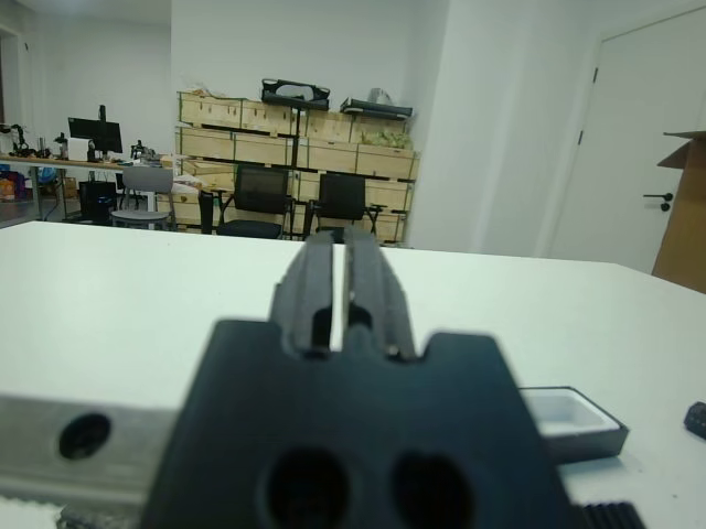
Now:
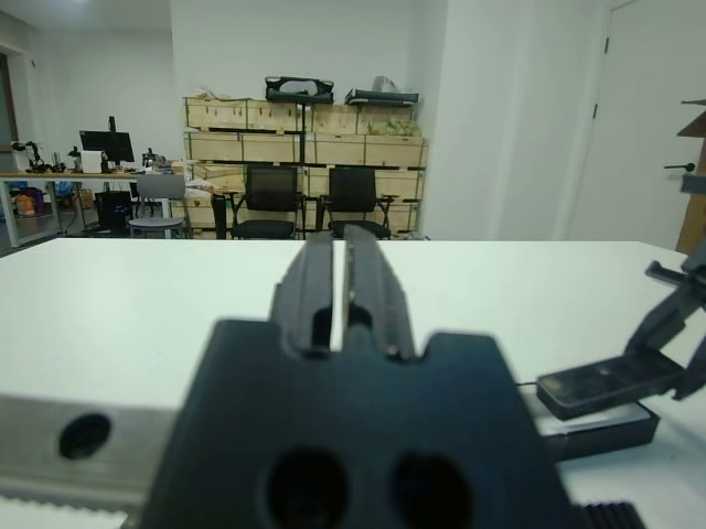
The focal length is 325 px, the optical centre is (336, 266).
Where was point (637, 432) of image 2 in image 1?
[605, 443]
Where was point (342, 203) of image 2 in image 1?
[331, 209]
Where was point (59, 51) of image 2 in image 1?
[54, 36]
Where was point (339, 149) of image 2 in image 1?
[331, 156]
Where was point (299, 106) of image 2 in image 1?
[294, 110]
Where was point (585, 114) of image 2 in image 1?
[570, 139]
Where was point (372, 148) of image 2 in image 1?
[364, 157]
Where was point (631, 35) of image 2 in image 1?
[620, 66]
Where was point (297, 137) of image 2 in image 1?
[290, 140]
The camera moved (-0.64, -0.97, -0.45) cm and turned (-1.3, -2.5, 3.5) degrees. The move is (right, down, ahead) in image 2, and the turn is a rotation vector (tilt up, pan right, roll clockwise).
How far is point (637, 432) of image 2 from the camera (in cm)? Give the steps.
Same point in image 1: (605, 443)
Lens distortion: too large to triangulate
Depth by eye: about 21.9 cm
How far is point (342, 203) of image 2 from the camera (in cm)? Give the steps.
Same point in image 1: (331, 209)
Lens distortion: small
Corrected for the turn = (331, 209) rotated by (1.3, 2.5, -3.5) degrees = (341, 201)
Shift in y = 201 - 203 = -2 px, too small to triangulate
Depth by eye: about 268.4 cm
